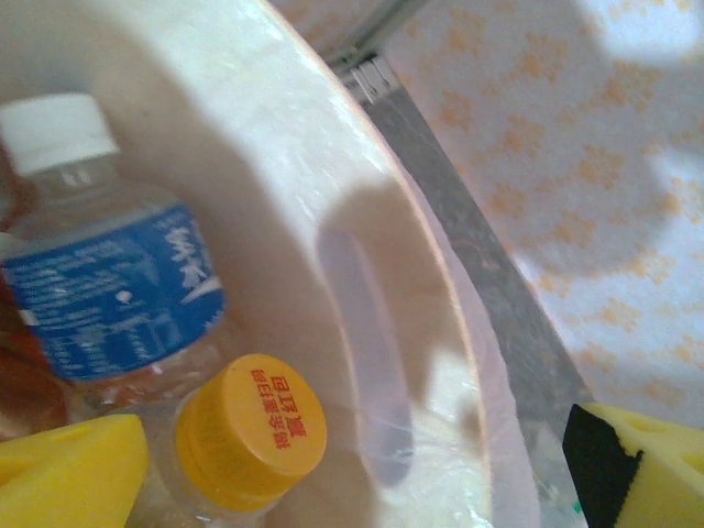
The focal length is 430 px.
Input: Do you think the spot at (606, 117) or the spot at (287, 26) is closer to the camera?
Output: the spot at (287, 26)
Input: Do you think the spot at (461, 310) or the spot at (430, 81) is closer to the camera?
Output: the spot at (461, 310)
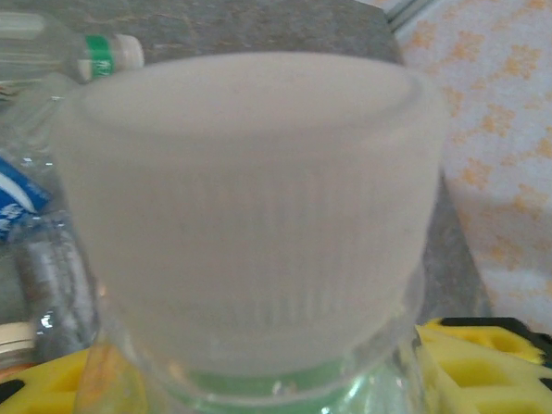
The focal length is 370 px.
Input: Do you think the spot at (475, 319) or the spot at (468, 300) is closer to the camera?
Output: the spot at (475, 319)
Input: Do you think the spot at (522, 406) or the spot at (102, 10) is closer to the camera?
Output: the spot at (522, 406)
